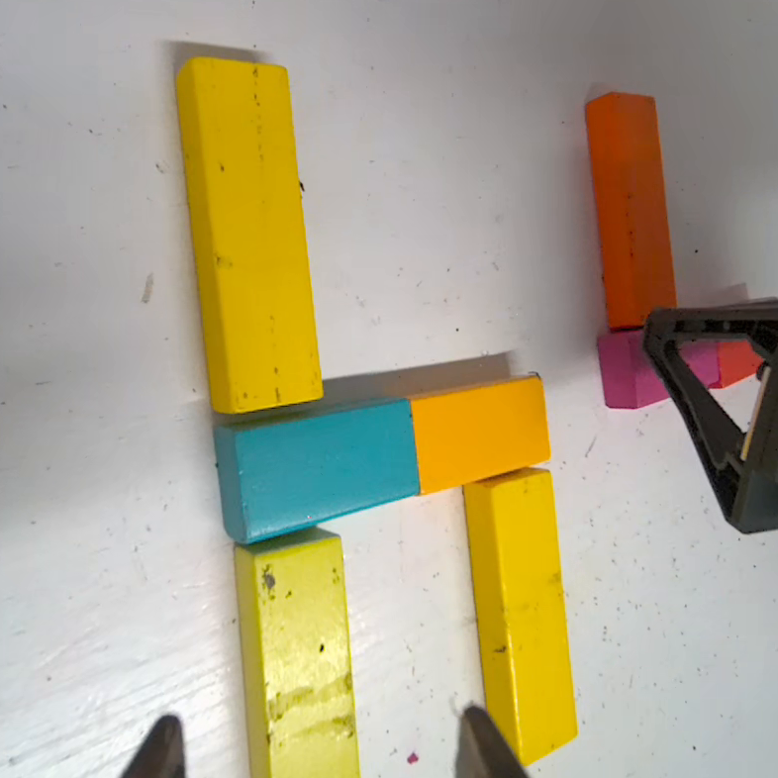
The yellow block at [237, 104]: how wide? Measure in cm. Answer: 3.1 centimetres
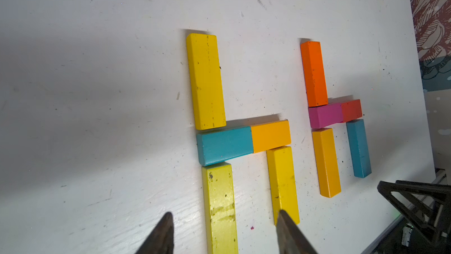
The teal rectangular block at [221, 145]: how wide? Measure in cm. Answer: 2.9 centimetres
